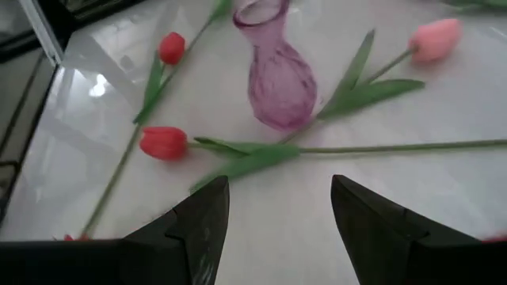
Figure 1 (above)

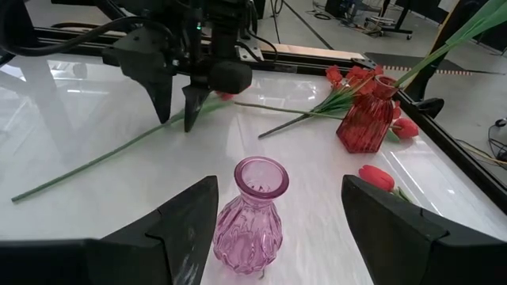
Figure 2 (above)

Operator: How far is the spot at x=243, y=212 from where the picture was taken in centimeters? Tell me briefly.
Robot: I'd estimate 18.7 centimetres.
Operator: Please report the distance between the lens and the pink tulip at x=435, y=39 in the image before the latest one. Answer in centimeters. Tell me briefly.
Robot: That's 22.5 centimetres.
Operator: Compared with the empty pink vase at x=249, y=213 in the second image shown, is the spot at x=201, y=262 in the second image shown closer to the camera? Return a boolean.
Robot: true
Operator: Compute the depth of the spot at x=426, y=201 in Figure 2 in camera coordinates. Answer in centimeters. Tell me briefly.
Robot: Looks like 34.0 centimetres.
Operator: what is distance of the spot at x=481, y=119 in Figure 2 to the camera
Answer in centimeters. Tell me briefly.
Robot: The spot at x=481, y=119 in Figure 2 sits about 249.1 centimetres away.
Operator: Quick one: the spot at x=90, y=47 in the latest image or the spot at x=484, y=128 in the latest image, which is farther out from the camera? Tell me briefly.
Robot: The spot at x=484, y=128 in the latest image is deeper.
